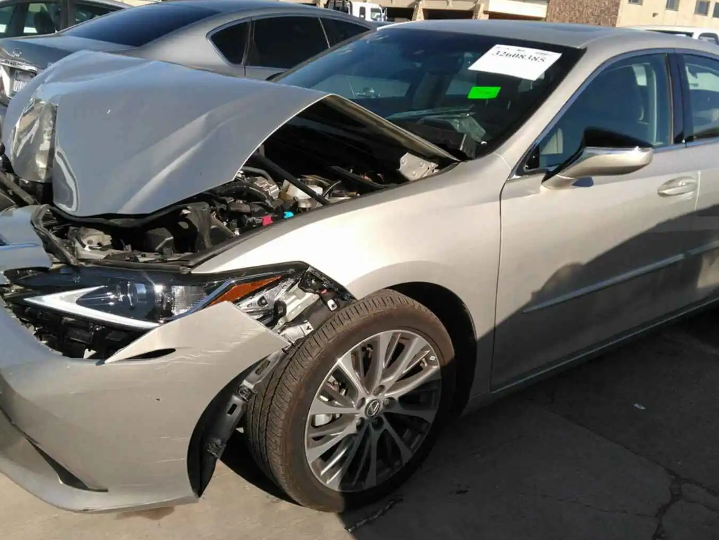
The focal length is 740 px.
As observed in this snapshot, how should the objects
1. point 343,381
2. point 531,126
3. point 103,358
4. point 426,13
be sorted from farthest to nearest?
point 426,13 > point 531,126 > point 343,381 > point 103,358

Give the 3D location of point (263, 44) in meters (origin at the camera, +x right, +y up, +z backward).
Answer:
(-0.83, 1.94, -6.34)

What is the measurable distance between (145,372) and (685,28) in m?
15.2

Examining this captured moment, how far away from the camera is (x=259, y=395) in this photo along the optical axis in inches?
94.6

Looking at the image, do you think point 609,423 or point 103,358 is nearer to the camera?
point 103,358

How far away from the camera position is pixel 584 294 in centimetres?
322

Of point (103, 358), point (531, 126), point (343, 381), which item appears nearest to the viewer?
point (103, 358)

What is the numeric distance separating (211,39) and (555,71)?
12.1 ft

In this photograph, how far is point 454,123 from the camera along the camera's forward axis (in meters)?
3.20

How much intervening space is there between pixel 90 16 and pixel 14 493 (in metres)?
6.84

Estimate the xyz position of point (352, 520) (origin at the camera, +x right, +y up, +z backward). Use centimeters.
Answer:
(-2, -92, -270)

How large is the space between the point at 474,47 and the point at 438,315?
1441 mm

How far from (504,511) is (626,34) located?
92.9 inches

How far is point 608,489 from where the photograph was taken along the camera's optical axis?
3.01m

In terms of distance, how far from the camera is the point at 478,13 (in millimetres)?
45019

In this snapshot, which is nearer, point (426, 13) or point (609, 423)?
point (609, 423)

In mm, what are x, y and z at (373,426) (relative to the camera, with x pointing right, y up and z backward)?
(52, -566, -2662)

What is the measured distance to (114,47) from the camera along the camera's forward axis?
5813mm

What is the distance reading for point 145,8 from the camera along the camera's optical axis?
6.58 metres

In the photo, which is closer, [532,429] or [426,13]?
[532,429]

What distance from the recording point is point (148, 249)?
2.63m

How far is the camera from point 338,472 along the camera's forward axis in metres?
2.62

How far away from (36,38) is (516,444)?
515cm
